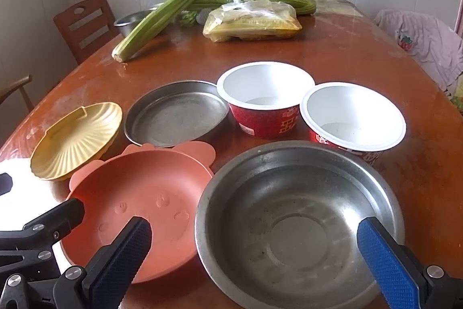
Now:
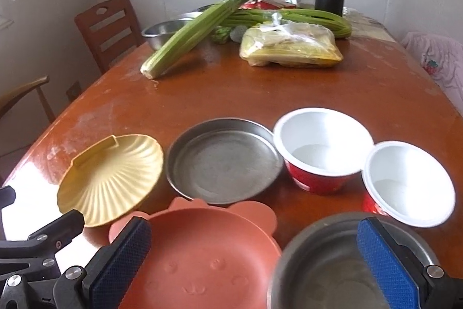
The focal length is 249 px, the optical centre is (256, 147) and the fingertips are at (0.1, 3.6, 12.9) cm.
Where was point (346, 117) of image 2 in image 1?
[291, 67]
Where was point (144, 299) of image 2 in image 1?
[96, 240]
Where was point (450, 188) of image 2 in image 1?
[400, 119]
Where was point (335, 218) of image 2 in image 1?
[269, 146]
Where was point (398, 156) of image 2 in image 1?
[345, 97]
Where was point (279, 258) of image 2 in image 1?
[207, 185]
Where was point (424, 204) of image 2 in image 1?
[373, 136]
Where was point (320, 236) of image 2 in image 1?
[253, 164]
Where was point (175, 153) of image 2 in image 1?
[134, 114]
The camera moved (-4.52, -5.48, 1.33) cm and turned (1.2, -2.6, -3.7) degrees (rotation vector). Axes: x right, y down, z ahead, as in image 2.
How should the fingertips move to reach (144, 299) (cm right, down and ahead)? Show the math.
Same point in image 1: (96, 240)
Lens distortion: too large to triangulate
Estimated depth ≈ 17.3 cm
Right of the camera ≈ -9.8 cm
Down from the camera ≈ 13.4 cm
Offset = (right, down, depth) - fingertips = (-9.8, 13.4, 17.3) - (0.1, 3.6, 12.9) = (-9.9, 9.8, 4.4) cm
Between the fingers? no
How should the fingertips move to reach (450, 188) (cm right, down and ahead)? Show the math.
Same point in image 1: (400, 119)
Lens distortion: too large to triangulate
Estimated depth ≈ 19.6 cm
Right of the camera ≈ 20.0 cm
Down from the camera ≈ 4.3 cm
Offset = (right, down, depth) - fingertips = (20.0, 4.3, 19.6) - (0.1, 3.6, 12.9) = (19.9, 0.7, 6.7) cm
Between the fingers? no
